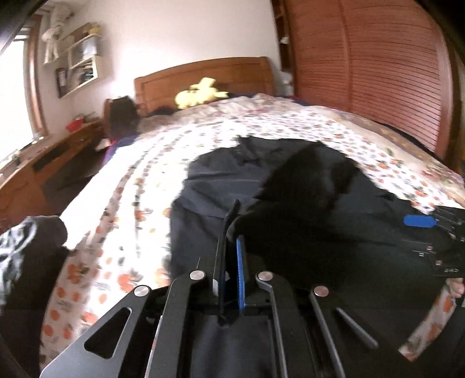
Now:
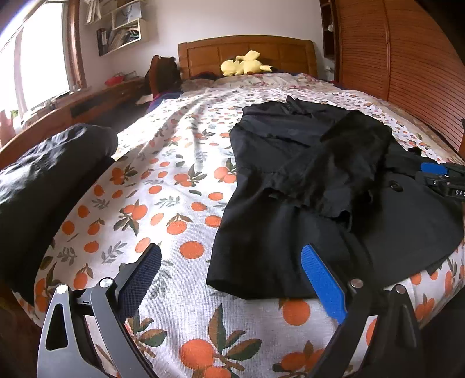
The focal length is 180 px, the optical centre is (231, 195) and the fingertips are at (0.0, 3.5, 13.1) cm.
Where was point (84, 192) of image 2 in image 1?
[49, 294]
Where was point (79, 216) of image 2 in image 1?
[53, 319]
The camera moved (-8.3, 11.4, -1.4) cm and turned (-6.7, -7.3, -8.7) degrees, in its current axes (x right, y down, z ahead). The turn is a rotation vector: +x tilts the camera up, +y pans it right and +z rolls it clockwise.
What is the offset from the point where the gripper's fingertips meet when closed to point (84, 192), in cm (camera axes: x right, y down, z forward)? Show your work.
In image 1: (49, 294)
Lens distortion: too large to triangulate
Depth by eye ≈ 22.4 cm
Right of the camera ≈ -24.7 cm
Down from the camera ≈ -0.5 cm
Offset = (right, down, depth) − fingertips = (-24.7, -0.5, 22.4) − (0.0, 3.5, 13.1) = (-24.7, -4.0, 9.3) cm
Between the fingers? no
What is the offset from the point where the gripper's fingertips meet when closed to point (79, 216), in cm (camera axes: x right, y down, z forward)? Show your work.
In image 1: (53, 319)
Lens distortion: too large to triangulate
Depth by eye ≈ 19.3 cm
Right of the camera ≈ -22.7 cm
Down from the camera ≈ 3.1 cm
Offset = (right, down, depth) − fingertips = (-22.7, 3.1, 19.3) − (0.0, 3.5, 13.1) = (-22.7, -0.4, 6.2) cm
Between the fingers? no
